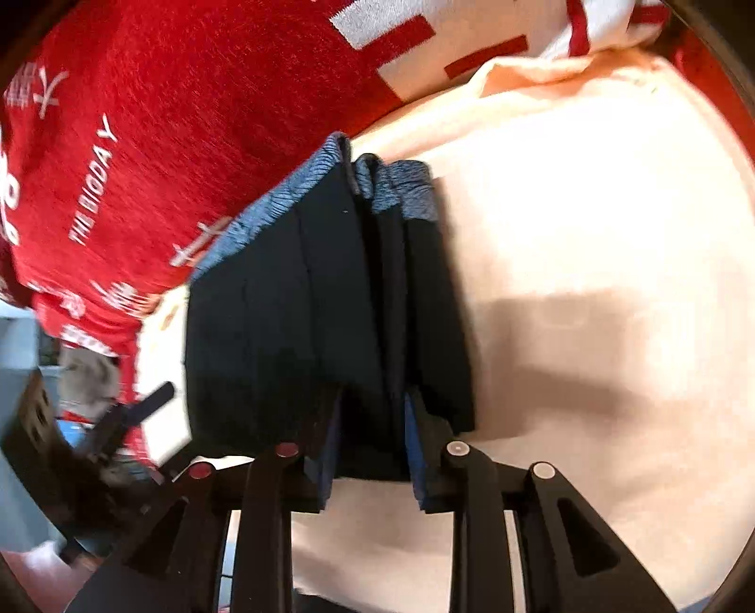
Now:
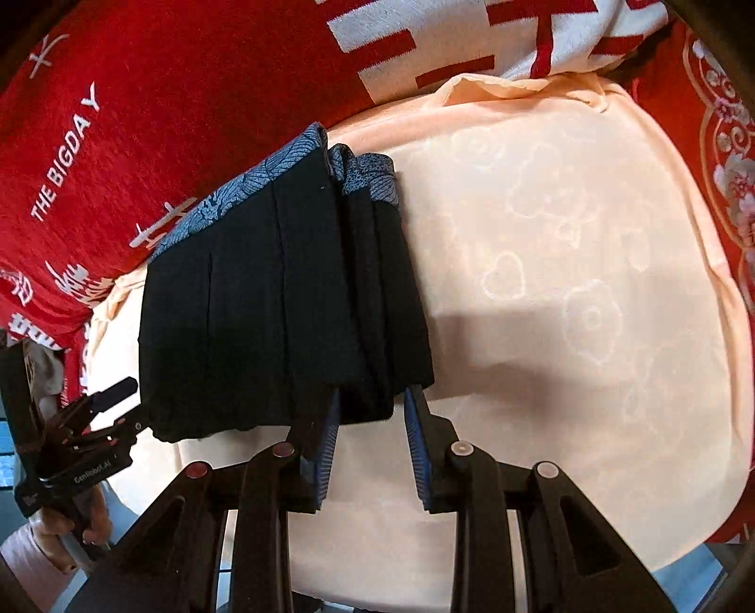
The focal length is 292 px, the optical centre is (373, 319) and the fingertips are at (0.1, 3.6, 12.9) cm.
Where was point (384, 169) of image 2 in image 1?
[420, 178]
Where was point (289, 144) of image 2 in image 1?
[310, 161]
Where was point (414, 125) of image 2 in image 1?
[450, 122]
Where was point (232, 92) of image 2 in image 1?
[247, 106]
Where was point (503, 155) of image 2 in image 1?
[551, 149]
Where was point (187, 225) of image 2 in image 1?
[219, 250]
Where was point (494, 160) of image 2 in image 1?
[542, 155]
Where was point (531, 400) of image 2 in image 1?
[585, 412]
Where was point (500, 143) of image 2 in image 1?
[547, 135]
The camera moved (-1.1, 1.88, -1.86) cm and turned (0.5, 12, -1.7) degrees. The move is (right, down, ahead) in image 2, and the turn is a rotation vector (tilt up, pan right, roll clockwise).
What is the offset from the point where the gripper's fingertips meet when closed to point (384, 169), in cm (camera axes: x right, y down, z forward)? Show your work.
Match in image 1: (420, 178)
Lens distortion: too large to triangulate
Depth ≈ 18.0 cm
Right of the camera ≈ 0.8 cm
Down from the camera ≈ -10.2 cm
From the fingertips = (right, down, depth) - fingertips = (0.8, -10.2, 18.0) - (0.1, 3.6, 12.9) = (0.7, -13.8, 5.1) cm
Between the fingers? no
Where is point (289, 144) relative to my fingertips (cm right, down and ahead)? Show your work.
Match in image 1: (310, 161)
Lens distortion: too large to triangulate
Depth ≈ 17.6 cm
Right of the camera ≈ -6.0 cm
Down from the camera ≈ -12.5 cm
From the fingertips = (right, down, depth) - fingertips = (-6.0, -12.5, 17.6) - (0.1, 3.6, 12.9) = (-6.1, -16.1, 4.7) cm
Between the fingers? no
